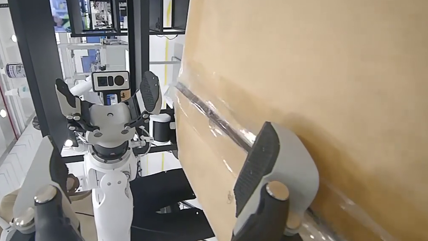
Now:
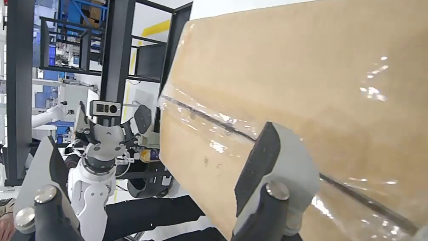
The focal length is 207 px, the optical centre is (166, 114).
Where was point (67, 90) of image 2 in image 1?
[108, 51]
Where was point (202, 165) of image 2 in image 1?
[227, 196]
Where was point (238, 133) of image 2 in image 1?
hidden
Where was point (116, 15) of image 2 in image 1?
out of view
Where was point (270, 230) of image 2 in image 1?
on the gripper
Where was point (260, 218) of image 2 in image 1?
on the gripper
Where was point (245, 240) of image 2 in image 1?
on the gripper
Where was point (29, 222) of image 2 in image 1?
on the gripper
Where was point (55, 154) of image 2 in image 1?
on the gripper
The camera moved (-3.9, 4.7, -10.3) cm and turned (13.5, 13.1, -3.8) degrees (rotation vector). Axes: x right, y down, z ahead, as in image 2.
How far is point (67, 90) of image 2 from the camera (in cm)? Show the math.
Same point in image 1: (108, 51)
Lens distortion: small
Without the rotation = (108, 51) rotated by (-13.5, -13.1, 3.8) degrees = (60, 93)
Parallax in x = 60 − 67 = -7 px, too small to triangulate
Depth by eye ≈ 326.3 cm
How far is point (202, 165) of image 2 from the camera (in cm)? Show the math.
Same point in image 1: (227, 196)
Lens distortion: small
Without the rotation = (227, 196) rotated by (-13.5, -13.1, 3.8) degrees = (175, 258)
Parallax in y = 258 − 165 = 93 px
Pixels from centre = 258 − 114 = 144 px
Depth = (focal length × move down − pixels from centre × move ahead) ÷ parallax = (207 × 4.7 − 144 × (-10.3)) ÷ 93 = (972.9 − (-1483.2)) ÷ 93 = 2456.1 ÷ 93 = 26.4 cm
